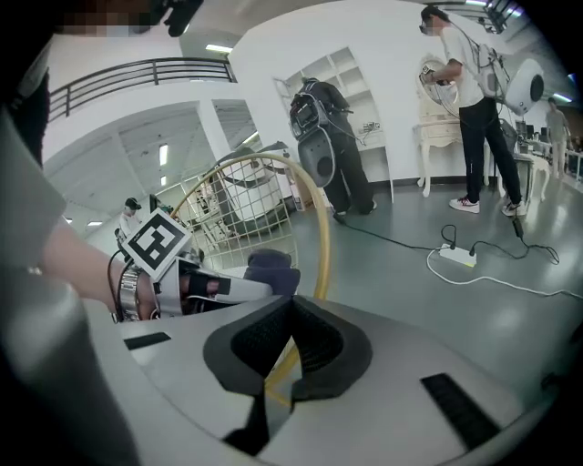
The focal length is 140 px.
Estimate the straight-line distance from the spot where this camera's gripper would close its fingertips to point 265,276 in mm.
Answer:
81

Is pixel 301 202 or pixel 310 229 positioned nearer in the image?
pixel 310 229

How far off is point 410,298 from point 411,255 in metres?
0.31

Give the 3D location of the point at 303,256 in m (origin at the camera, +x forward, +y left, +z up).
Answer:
(1.157, -0.101, -0.226)

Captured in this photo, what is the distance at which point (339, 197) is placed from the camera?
135.8cm

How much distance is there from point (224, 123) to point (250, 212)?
11.952 ft

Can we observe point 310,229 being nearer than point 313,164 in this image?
No

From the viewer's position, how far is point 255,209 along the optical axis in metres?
1.62

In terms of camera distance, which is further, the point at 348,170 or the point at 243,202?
the point at 243,202

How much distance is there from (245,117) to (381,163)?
4152 millimetres

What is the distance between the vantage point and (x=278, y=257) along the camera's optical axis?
0.681 ft

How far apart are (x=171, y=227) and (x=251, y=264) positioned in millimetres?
118

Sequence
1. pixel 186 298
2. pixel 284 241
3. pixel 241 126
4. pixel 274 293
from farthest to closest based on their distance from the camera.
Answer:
pixel 241 126 > pixel 284 241 > pixel 274 293 > pixel 186 298

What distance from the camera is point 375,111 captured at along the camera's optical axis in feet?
3.82

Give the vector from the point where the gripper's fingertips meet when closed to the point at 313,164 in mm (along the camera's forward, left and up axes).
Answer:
(1024, -198, 627)

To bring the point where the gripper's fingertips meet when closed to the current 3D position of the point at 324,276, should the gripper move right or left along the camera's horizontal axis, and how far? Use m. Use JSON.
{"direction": "right", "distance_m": 0.042}

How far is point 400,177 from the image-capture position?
5.044ft

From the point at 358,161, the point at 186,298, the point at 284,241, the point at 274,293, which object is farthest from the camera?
the point at 284,241

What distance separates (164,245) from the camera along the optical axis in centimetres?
11.5

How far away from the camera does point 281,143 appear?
2006 mm

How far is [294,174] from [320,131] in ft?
2.81

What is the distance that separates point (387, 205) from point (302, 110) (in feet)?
4.05

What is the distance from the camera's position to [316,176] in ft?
3.79

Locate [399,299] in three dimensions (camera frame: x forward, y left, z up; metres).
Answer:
(0.506, -0.501, -0.328)

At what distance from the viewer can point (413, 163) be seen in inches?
52.24

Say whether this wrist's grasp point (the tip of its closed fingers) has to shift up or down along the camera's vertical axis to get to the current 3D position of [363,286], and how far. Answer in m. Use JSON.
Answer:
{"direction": "down", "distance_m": 0.254}

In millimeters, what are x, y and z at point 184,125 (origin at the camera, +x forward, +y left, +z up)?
(2336, 2598, 2535)
